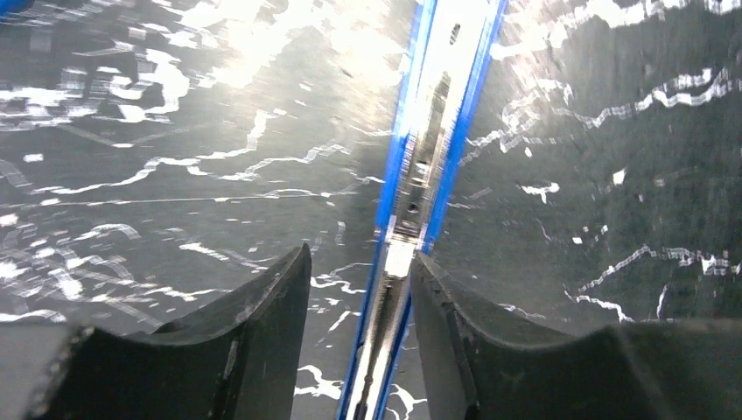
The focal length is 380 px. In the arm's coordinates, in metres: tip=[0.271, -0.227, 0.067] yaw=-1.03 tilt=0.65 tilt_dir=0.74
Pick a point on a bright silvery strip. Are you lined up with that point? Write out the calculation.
Bright silvery strip: pixel (399, 260)
Where the gripper would land, going straight down: (373, 224)
Error right in the image ≈ 0.015 m
Error up in the image ≈ -0.015 m
Image right, in the arm's axes = (cos(yaw), sin(yaw)) = (cos(-1.03), sin(-1.03)) = (0.515, -0.857)
Image up, in the arm's axes = (-sin(yaw), cos(yaw)) = (0.857, 0.515)
Move = error right × image right + error up × image up = 0.015 × (0.515, -0.857) + (-0.015) × (0.857, 0.515) = (-0.005, -0.021) m
New position = tip + move = (0.271, -0.227) + (-0.005, -0.021) = (0.266, -0.248) m
Distance to move = √((-0.005)² + (-0.021)²) = 0.022 m
Lined up (within 0.02 m)? 0.022 ≥ 0.02, so no
